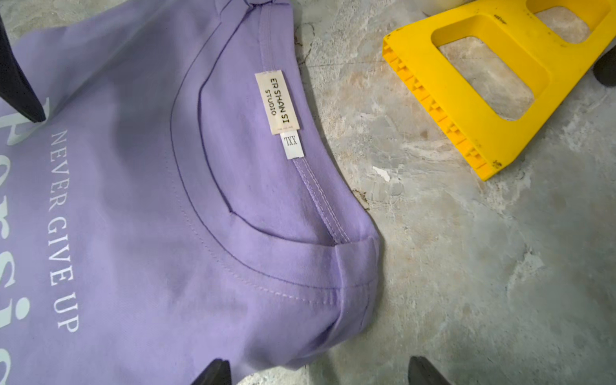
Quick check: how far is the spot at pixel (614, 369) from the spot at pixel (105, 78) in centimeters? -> Taking depth into account, the spot at pixel (614, 369) and the spot at pixel (105, 78) are 32.0 cm apart.
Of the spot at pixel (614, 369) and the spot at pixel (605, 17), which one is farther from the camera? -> Of the spot at pixel (605, 17) and the spot at pixel (614, 369), the one sitting further away is the spot at pixel (605, 17).
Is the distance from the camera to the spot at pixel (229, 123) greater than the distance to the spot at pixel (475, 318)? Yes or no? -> Yes
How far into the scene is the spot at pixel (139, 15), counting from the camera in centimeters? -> The spot at pixel (139, 15) has a depth from the camera of 18.6 cm.
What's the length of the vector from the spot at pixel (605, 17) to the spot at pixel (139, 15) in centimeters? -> In the real scene, the spot at pixel (605, 17) and the spot at pixel (139, 15) are separated by 29.5 cm, point to point.
